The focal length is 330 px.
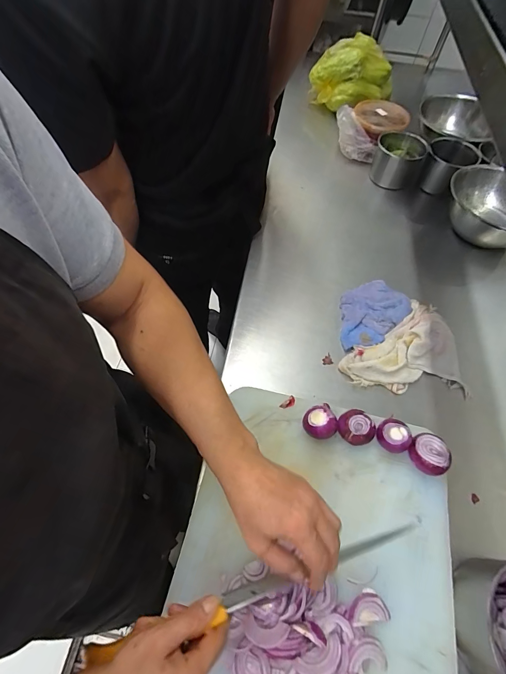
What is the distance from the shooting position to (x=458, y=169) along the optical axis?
0.79 metres

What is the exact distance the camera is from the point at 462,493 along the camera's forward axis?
49.7cm

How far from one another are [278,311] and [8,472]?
51.8 centimetres

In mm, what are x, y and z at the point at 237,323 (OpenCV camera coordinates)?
(-31, -26, 637)

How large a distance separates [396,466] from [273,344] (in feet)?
0.92

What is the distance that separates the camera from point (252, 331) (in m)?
0.63

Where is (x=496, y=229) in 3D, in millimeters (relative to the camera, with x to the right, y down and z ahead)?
(531, -233, 713)

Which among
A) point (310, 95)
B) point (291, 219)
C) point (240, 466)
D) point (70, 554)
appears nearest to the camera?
point (70, 554)

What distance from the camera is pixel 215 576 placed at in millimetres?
407

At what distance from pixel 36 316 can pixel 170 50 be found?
0.41m

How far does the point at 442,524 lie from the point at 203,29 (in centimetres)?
70.7

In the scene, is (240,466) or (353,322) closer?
(240,466)

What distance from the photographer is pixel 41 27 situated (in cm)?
32.4

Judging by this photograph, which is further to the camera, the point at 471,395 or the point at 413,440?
the point at 471,395

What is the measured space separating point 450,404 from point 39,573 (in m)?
0.60

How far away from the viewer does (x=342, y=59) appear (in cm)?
94.6

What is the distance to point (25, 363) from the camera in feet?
0.62

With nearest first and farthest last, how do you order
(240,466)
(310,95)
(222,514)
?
1. (240,466)
2. (222,514)
3. (310,95)

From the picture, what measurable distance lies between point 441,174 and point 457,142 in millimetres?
99

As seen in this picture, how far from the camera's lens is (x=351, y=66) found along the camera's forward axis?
0.94 meters

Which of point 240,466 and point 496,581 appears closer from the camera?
point 240,466

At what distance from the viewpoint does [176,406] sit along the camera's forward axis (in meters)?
0.34

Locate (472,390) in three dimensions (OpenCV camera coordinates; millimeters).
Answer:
(393, 96, 586)
